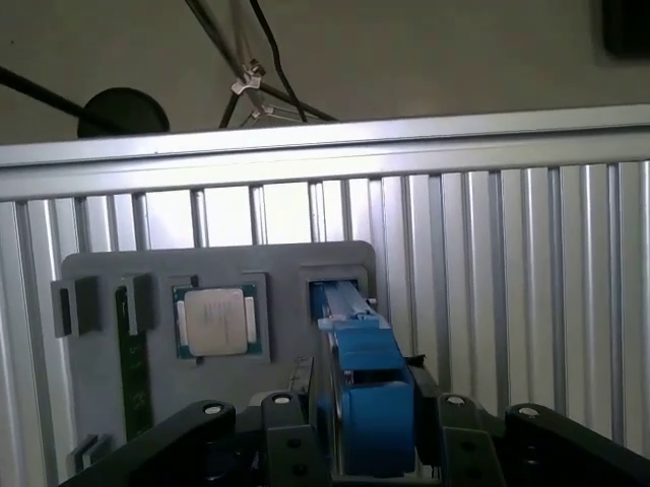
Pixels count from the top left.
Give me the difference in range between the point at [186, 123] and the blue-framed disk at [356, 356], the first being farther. 933 millimetres
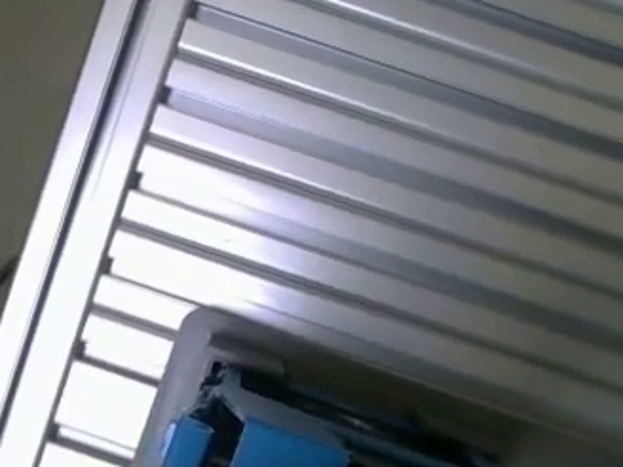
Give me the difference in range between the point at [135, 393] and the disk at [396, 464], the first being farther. 129 millimetres
